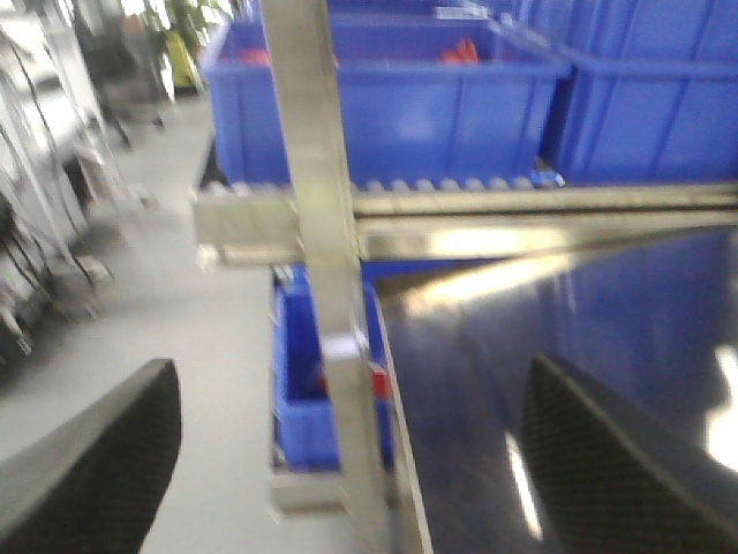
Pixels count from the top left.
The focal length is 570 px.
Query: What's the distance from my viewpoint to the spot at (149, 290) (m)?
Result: 2.211 m.
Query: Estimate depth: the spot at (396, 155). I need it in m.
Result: 0.793 m or so.
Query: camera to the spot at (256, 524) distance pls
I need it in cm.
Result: It's roughly 133.6 cm from the lens.
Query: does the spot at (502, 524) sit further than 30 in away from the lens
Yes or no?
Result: no
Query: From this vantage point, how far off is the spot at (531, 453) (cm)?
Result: Estimated at 11.8 cm.
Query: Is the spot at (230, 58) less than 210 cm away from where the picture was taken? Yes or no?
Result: yes
